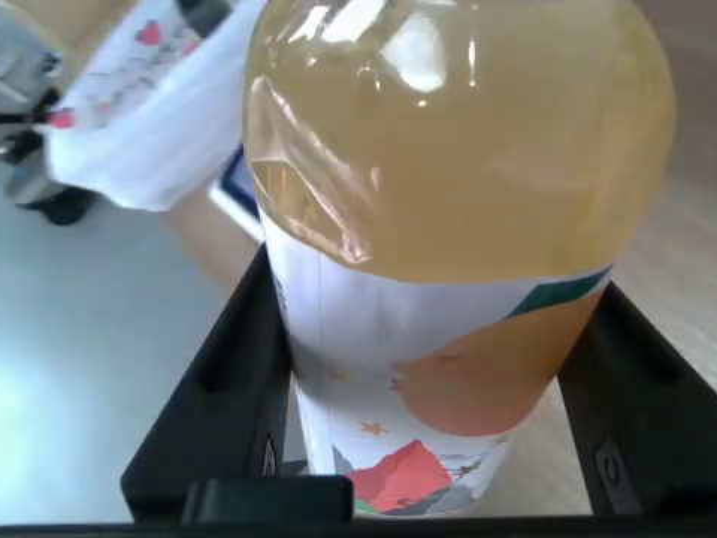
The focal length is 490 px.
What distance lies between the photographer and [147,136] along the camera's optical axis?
0.463 meters

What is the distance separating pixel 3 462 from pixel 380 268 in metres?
1.993

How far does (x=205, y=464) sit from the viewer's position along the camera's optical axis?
6.9 centimetres

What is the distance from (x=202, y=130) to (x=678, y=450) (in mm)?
481

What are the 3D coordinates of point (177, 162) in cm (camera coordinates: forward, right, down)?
(48.5, -17.8, -10.6)

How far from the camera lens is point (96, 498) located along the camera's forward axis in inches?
54.08

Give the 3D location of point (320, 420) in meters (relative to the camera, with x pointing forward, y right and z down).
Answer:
(0.108, -0.008, 0.033)

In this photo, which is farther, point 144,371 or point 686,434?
point 144,371

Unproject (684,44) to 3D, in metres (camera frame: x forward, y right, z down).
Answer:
(0.346, 0.238, -0.164)

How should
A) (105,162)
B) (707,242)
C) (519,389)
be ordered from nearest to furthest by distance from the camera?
(519,389) → (707,242) → (105,162)

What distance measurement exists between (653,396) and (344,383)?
0.169 ft

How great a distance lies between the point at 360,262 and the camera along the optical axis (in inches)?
2.78

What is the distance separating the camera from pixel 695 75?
332 mm

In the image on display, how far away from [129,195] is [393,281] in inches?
19.15

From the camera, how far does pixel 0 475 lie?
1566 mm

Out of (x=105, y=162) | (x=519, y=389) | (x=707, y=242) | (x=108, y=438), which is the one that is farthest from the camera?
(x=108, y=438)

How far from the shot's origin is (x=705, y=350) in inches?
10.31

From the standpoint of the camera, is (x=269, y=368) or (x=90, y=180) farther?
(x=90, y=180)

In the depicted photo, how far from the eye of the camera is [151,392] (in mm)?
1447

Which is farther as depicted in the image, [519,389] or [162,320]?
[162,320]

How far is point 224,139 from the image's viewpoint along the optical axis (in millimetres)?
489

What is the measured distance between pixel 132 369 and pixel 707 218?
1.566 m

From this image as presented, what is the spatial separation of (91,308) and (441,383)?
74.08 inches
